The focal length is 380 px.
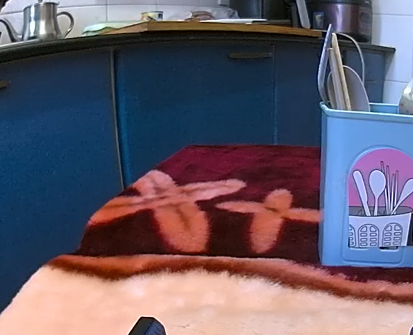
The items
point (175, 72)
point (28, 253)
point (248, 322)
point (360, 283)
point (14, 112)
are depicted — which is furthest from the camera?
point (175, 72)

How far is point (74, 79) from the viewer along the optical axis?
634mm

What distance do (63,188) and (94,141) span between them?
10.0cm

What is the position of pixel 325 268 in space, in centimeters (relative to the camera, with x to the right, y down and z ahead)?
(7.8, 6.7, 24.0)

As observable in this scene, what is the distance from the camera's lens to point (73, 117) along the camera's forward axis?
64.7cm

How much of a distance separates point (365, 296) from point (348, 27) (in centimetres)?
137.6

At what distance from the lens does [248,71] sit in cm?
92.0

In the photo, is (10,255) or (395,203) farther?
(10,255)

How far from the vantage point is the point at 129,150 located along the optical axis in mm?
740

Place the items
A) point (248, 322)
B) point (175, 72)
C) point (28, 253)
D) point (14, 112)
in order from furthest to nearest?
point (175, 72), point (28, 253), point (14, 112), point (248, 322)

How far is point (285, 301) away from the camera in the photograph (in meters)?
0.209

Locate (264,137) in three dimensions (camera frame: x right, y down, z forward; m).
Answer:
(0.151, -0.081, 1.011)

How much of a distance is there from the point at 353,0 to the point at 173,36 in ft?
3.055

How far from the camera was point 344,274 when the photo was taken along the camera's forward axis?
230mm

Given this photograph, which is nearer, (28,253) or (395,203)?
(395,203)

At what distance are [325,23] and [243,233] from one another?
130.9 cm

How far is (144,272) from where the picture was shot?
0.827 feet

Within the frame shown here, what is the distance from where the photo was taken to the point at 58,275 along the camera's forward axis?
0.844 feet

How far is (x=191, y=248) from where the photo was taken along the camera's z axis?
0.964ft

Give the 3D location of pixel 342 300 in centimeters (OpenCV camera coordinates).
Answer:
(7.8, 7.7, 20.4)

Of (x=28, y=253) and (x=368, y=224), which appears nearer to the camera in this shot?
(x=368, y=224)

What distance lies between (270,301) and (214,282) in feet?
0.133

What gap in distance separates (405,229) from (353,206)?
0.040 metres
